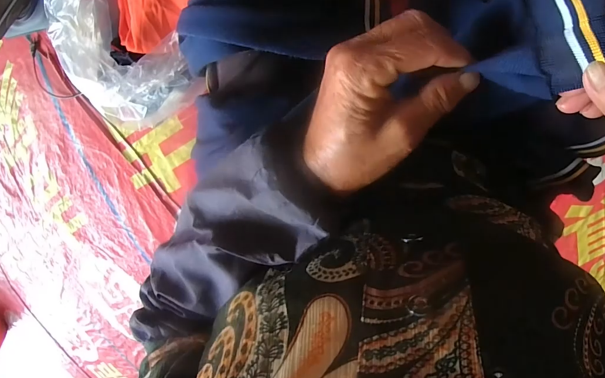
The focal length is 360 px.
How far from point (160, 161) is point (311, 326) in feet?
2.536

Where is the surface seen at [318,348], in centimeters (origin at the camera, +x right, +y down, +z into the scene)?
(0.5, 8.2, 17.3)

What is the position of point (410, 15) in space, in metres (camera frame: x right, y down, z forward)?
(0.056, -0.099, 0.180)

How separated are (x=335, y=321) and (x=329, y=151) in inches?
3.59

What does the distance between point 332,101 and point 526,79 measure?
107mm

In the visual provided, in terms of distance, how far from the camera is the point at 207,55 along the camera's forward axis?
0.974 ft

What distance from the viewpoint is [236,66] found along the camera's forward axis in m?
0.289

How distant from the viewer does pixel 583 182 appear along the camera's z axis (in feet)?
0.835

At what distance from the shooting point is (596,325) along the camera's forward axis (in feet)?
0.514

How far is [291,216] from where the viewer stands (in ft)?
0.692

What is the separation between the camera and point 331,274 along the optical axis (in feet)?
0.679

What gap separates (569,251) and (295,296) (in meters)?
1.027

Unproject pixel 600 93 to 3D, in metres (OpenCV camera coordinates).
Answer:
(0.145, -0.050, 0.129)

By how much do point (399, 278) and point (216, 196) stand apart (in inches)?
5.00

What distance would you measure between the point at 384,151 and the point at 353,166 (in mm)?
19

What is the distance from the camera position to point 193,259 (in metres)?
0.257

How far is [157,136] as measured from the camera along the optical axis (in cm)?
82.5

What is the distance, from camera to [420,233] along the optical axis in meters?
0.218
